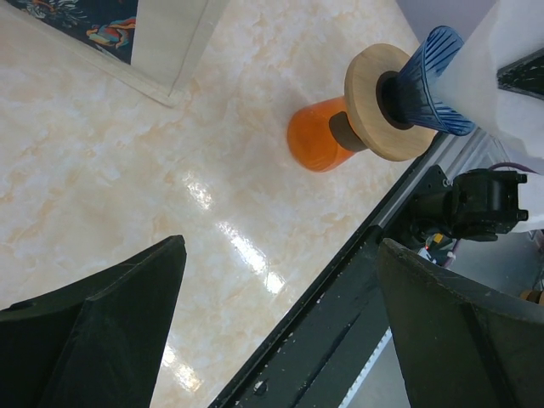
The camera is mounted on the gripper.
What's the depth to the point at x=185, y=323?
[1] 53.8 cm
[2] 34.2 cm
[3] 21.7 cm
2
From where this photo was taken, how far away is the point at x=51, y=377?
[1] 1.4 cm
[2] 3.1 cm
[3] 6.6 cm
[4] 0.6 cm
3
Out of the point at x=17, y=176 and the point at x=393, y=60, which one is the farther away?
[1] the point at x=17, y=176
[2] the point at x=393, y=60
2
